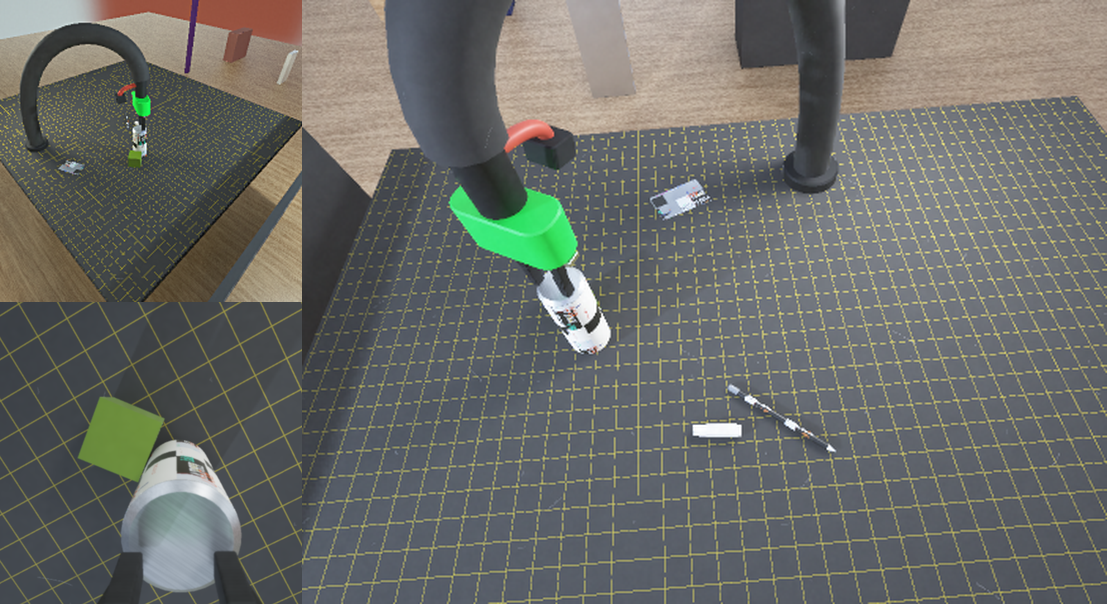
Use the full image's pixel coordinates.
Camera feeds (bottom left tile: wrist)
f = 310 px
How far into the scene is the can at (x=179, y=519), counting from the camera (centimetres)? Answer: 12.8
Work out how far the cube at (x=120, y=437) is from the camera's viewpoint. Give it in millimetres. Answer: 214
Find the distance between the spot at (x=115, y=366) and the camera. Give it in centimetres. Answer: 25.0
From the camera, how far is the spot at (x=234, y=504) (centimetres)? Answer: 26.2
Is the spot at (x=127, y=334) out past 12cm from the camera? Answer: Yes.
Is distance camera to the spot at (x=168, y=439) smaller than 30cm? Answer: Yes.
